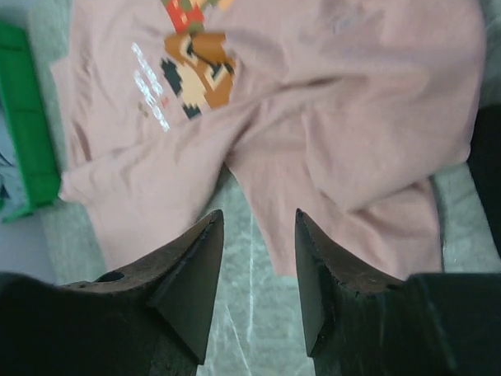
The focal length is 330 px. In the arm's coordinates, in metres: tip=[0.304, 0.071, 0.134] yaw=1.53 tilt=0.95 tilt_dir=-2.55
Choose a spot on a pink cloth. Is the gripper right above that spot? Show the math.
Pink cloth: pixel (349, 103)
Going straight down, the gripper lands at: (351, 188)
Offset right in the image ~ -0.007 m
Offset up in the image ~ 0.057 m
Image right, in the arm's axes = (cos(yaw), sin(yaw)) = (cos(1.53), sin(1.53)) = (0.041, 0.999)
Image up, in the arm's axes = (-sin(yaw), cos(yaw)) = (-0.999, 0.041)
Move = offset right * image right + offset up * image up = -0.007 * (0.041, 0.999) + 0.057 * (-0.999, 0.041) = (-0.057, -0.005) m
Target = tip + move = (0.304, 0.071) + (-0.057, -0.005) = (0.247, 0.066) m
Distance to move = sqrt((-0.057)**2 + (-0.005)**2) = 0.057 m
Lined up (within 0.02 m)? 0.057 >= 0.02, so no
